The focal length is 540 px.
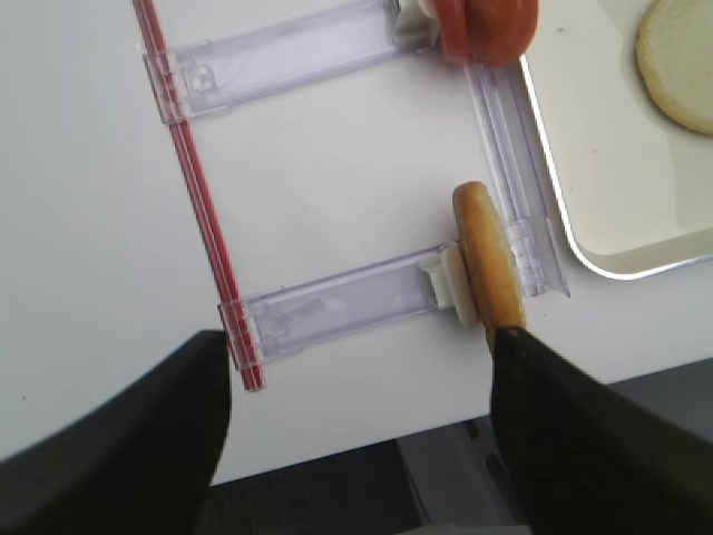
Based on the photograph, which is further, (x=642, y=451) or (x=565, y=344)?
(x=565, y=344)

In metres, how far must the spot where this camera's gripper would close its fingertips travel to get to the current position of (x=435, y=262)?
0.167

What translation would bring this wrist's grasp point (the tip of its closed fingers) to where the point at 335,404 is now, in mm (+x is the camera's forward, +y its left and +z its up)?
(190, 14, -65)

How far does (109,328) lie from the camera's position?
311 millimetres

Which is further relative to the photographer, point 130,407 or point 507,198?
point 507,198

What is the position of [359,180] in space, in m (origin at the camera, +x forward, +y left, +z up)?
(0.305, -0.001, 0.034)

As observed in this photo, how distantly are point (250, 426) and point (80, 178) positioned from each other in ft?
0.553

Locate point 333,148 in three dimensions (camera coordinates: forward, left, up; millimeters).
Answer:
(304, 14, 52)

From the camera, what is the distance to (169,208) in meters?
0.307

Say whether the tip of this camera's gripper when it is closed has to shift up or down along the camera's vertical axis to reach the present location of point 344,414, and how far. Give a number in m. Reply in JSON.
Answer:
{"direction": "down", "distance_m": 0.070}

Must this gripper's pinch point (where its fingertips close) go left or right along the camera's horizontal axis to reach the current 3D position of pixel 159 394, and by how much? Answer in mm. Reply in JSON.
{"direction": "left", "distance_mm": 33}

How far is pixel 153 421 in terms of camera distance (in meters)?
0.081

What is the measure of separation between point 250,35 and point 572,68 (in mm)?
176

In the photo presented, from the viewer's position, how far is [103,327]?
312mm

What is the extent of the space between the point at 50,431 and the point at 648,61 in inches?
15.19

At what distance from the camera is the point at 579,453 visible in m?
0.079

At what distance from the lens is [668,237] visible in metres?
0.301

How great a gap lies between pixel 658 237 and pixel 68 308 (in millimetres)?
331

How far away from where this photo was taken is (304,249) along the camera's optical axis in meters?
0.307

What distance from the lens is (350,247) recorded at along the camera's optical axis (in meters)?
0.307

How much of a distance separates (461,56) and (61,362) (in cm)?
27.4

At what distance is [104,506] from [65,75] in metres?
0.301

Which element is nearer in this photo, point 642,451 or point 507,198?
point 642,451

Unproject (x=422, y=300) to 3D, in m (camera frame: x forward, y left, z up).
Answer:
(0.307, -0.036, -0.033)

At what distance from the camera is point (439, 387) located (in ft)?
1.016
